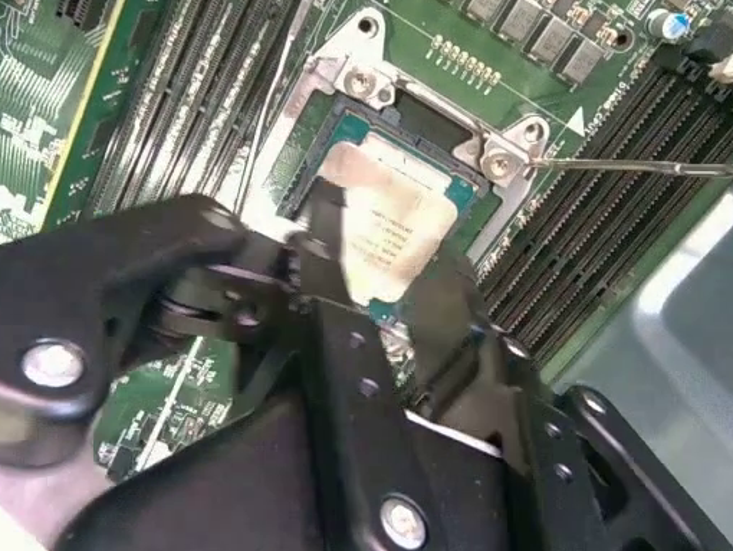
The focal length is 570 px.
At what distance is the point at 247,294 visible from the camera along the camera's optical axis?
0.340ft

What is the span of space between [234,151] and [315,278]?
0.242ft

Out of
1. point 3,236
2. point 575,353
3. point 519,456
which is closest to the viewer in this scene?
point 519,456

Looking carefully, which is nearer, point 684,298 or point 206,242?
point 206,242

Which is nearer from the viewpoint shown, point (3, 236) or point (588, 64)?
point (588, 64)

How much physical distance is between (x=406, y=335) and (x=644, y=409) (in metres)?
0.075

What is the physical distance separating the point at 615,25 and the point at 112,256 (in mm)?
145

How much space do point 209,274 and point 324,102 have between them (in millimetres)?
79

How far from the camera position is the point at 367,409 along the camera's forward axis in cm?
7.8

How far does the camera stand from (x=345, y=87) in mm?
157

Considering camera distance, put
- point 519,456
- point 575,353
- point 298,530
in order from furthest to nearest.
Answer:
1. point 575,353
2. point 519,456
3. point 298,530

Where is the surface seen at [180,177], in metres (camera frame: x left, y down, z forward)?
(0.056, -0.029, 0.169)

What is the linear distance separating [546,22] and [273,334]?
0.112 meters

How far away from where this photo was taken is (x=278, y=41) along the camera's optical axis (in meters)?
0.154

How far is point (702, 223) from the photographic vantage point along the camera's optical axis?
0.185m

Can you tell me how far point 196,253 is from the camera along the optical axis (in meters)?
0.100

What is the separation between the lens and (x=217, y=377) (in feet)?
0.676

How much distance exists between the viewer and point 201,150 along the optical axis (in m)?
0.166

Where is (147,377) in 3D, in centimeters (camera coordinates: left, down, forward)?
(8.0, 3.7, 20.5)

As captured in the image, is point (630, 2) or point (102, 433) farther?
point (102, 433)

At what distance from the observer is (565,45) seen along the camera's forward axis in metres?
0.158

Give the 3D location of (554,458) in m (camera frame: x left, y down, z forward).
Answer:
(-0.029, 0.029, 0.090)

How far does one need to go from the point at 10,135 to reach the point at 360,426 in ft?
0.494
